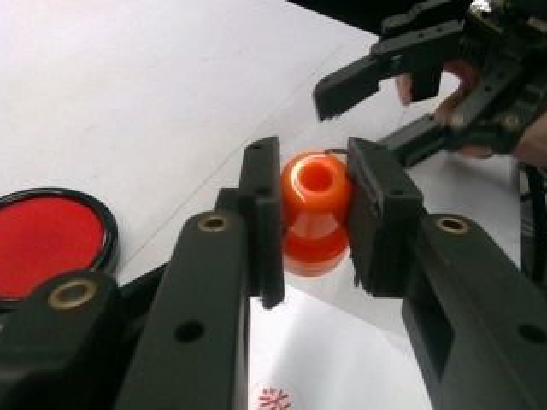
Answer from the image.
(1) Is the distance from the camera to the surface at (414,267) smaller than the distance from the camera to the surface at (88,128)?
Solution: Yep.
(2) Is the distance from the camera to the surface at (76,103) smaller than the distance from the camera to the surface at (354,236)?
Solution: Nope.
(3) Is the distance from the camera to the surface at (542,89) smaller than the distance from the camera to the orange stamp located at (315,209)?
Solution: Nope.
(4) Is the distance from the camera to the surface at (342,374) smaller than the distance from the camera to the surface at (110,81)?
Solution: Yep.
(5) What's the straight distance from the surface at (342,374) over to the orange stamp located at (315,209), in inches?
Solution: 4.1 inches.
